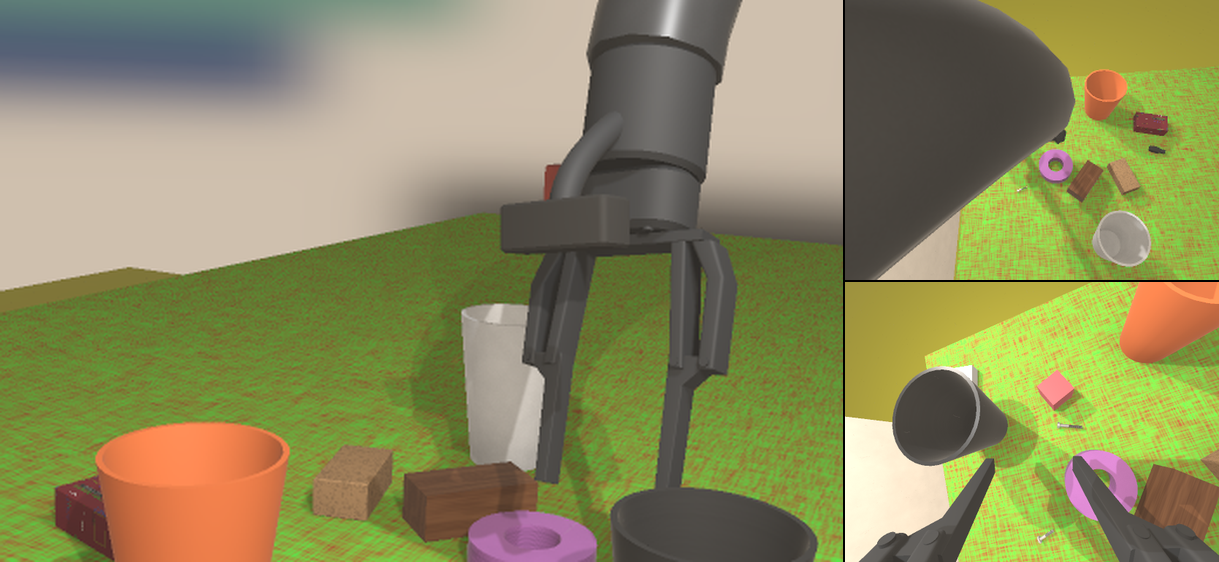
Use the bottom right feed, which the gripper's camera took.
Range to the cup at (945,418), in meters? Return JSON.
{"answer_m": 0.16}

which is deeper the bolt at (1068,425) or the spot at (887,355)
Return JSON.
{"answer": "spot at (887,355)"}

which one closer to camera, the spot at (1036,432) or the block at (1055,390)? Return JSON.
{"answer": "block at (1055,390)"}

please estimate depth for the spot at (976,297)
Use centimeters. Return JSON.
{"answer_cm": 141}

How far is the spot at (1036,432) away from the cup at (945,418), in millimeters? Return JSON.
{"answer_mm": 109}

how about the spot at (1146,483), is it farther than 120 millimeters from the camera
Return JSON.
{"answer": true}

